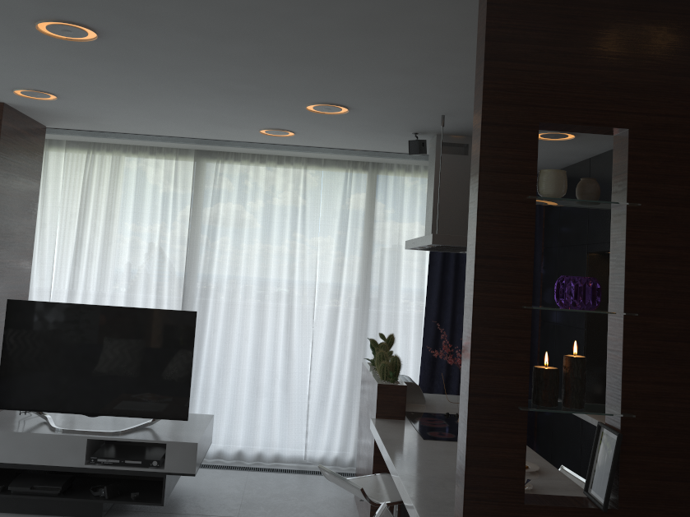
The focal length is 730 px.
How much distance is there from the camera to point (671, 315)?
2207mm

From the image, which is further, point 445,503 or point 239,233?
point 239,233

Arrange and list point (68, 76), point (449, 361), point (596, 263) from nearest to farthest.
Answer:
point (449, 361), point (68, 76), point (596, 263)

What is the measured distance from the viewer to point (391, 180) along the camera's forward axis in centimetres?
624

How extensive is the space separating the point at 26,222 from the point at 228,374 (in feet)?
6.65

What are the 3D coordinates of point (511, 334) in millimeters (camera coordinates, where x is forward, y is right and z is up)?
(2173, 487, -220)

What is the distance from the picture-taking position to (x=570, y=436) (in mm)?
5405

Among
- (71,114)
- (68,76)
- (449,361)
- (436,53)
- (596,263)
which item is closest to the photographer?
(449,361)

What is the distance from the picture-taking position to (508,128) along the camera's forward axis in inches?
86.0

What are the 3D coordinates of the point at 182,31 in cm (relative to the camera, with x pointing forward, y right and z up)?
(292, -67, 94)

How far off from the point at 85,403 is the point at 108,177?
7.13ft

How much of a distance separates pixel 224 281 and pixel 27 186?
1771 mm

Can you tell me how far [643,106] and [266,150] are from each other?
3978mm

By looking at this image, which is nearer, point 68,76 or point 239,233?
point 68,76

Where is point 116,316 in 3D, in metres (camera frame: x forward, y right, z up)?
(4.73, -1.49, -0.38)

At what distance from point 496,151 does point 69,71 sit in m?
2.50

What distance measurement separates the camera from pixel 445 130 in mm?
4603

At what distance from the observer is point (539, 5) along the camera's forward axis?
2.20 m

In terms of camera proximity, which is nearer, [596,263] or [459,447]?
[459,447]

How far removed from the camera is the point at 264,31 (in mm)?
2860

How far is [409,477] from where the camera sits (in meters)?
3.18

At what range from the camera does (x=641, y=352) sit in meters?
2.20

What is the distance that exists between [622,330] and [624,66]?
80cm
